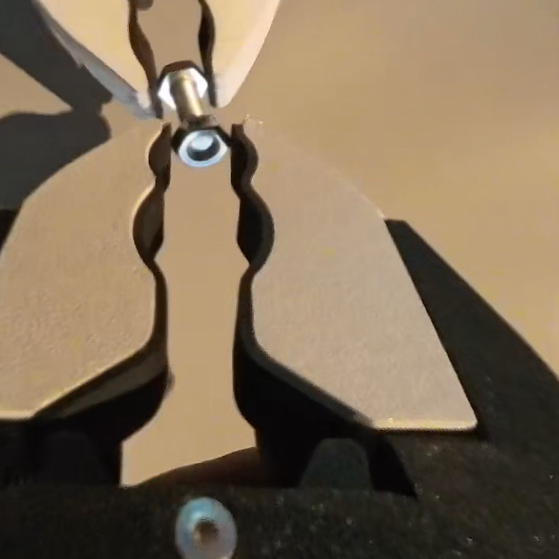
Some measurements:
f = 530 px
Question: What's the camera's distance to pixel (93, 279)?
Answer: 7.8 cm

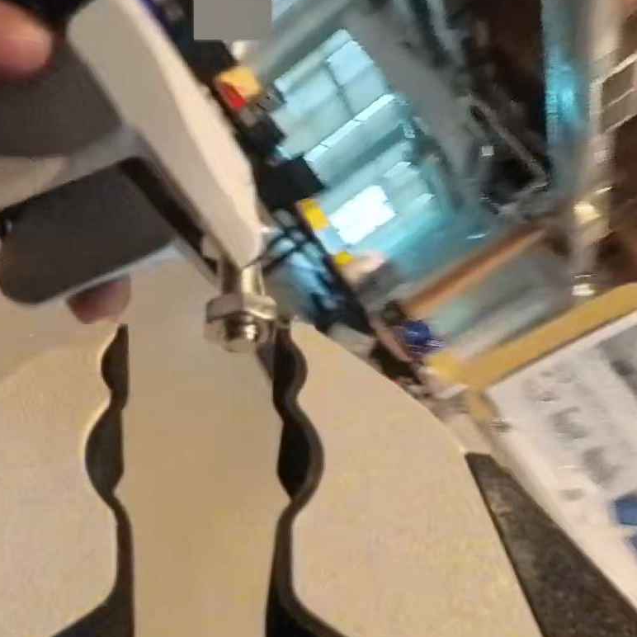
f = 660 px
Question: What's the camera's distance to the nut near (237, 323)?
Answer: 13.2 cm

